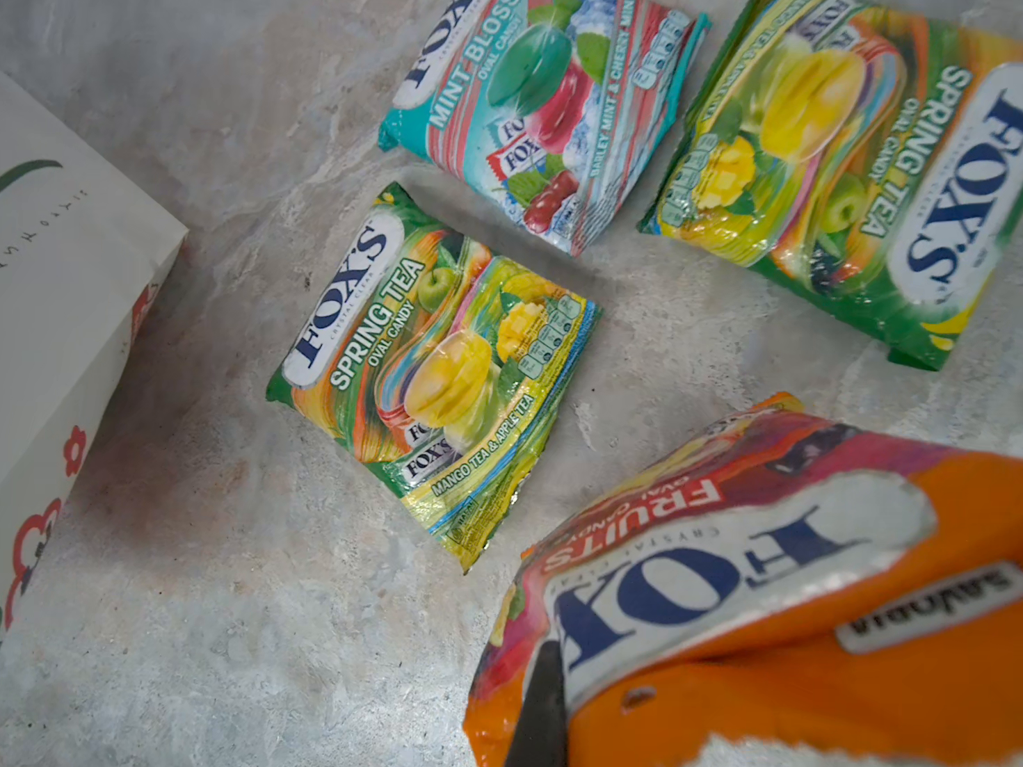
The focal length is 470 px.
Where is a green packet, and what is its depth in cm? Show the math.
Pixel: (439, 345)
Edges: (315, 306), (543, 445)
Span in the image = √((543 − 315)² + (445 − 306)²) = 267 px
Real span ≈ 13.9 cm
Distance from the camera = focal length × real span / span in the image = 470 × 13.9 / 267 = 24.5 cm
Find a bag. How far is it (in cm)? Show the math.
Pixel: (537, 96)
Edges: (438, 23), (655, 145)
Span in the image = √((655 − 438)² + (145 − 23)²) = 249 px
Real span ≈ 13.6 cm
Distance from the camera = focal length × real span / span in the image = 470 × 13.6 / 249 = 25.7 cm
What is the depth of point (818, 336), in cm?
22.6
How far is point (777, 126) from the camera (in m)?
0.208
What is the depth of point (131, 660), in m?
0.283
